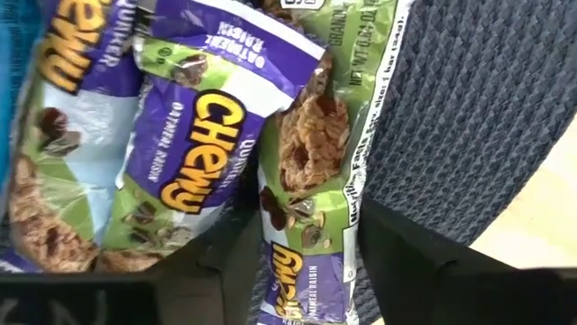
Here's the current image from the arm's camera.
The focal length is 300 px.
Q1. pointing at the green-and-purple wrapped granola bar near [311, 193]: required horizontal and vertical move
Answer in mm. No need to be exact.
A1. Just 4 millimeters left and 19 millimeters up.

